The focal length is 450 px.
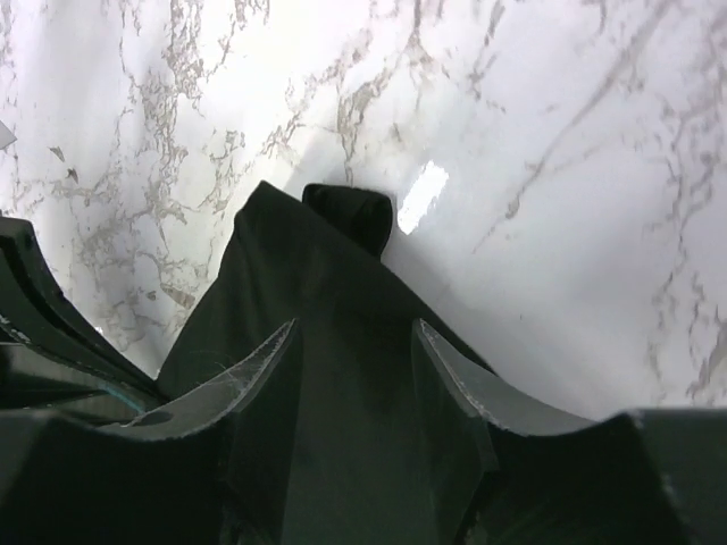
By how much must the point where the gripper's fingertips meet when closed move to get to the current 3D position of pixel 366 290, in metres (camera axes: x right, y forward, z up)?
(0.004, 0.024, 0.014)

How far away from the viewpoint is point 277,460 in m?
0.110

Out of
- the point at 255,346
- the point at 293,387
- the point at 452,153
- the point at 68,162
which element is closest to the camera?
the point at 293,387

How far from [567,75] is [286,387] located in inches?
5.14

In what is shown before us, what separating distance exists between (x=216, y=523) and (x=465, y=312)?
12.0 cm

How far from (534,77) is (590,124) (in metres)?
0.024

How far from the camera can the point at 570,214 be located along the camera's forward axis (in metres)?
0.147

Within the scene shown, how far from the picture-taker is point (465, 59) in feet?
0.510

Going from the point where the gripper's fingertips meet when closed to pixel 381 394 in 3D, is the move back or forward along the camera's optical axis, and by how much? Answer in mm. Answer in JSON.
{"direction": "forward", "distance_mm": 29}

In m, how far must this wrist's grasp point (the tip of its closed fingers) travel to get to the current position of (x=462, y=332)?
0.046

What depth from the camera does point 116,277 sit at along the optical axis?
0.859 ft

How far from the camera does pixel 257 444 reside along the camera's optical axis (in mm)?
89

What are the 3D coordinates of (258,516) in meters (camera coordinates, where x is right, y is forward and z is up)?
(-0.021, 0.090, -0.050)

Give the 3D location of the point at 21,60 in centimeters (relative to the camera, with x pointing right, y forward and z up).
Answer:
(-21.3, 27.5, 13.3)

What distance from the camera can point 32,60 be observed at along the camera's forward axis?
27.0cm

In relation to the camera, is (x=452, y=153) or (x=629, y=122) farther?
(x=452, y=153)

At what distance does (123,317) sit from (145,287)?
0.099 feet

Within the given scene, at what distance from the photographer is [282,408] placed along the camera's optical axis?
11.5 centimetres

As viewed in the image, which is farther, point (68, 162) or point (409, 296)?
point (68, 162)

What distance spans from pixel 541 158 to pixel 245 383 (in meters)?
0.118

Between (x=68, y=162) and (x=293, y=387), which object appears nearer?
(x=293, y=387)

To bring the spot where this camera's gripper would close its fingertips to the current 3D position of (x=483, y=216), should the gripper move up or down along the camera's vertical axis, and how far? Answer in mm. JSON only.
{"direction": "up", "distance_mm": 41}

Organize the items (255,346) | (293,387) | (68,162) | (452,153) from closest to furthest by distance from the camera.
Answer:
(293,387) < (452,153) < (255,346) < (68,162)

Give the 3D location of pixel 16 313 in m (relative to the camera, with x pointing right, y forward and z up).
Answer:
(-0.146, 0.185, -0.017)

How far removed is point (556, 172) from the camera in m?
0.147

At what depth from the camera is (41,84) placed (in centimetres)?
26.9

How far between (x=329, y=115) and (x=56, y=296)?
0.160 metres
